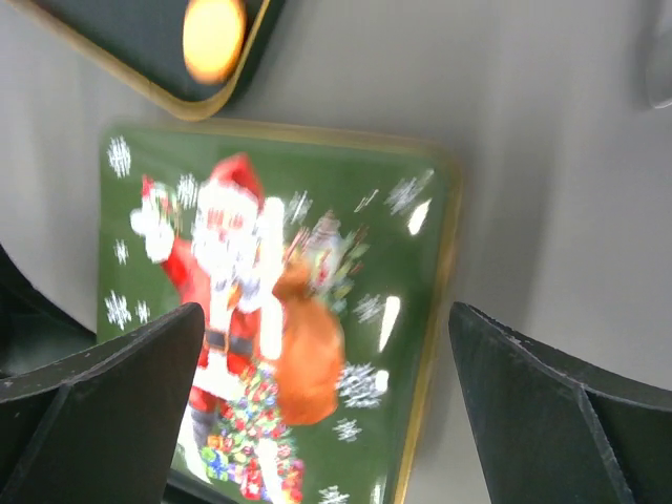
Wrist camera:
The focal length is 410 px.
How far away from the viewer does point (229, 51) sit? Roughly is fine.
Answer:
215 mm
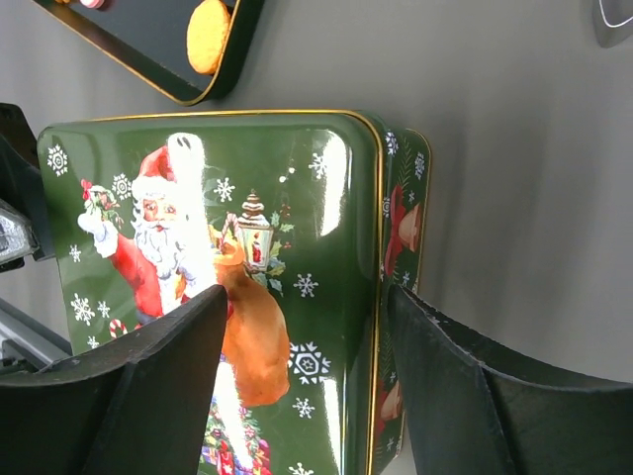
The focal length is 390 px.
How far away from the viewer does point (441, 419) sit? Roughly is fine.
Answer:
90 mm
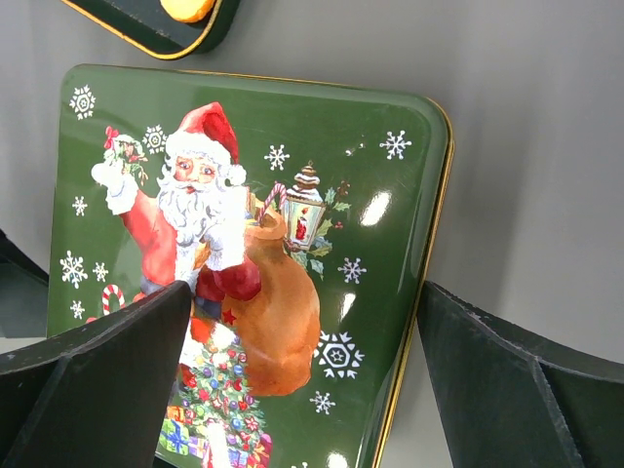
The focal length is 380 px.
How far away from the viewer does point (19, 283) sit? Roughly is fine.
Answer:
225 mm
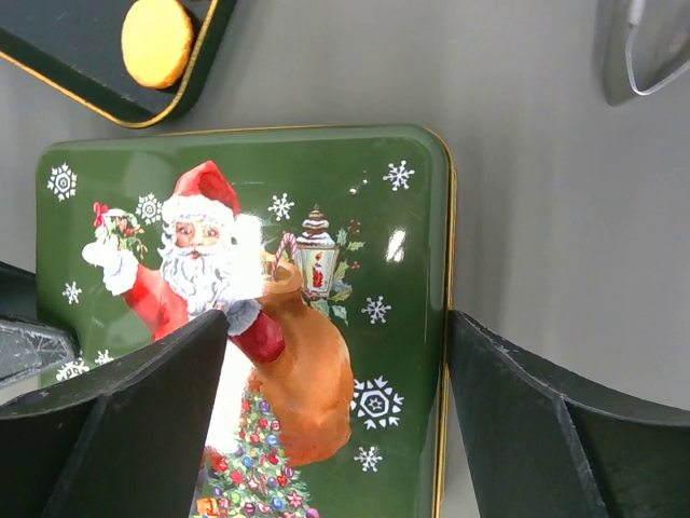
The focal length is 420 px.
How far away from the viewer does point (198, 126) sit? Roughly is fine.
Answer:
217 mm
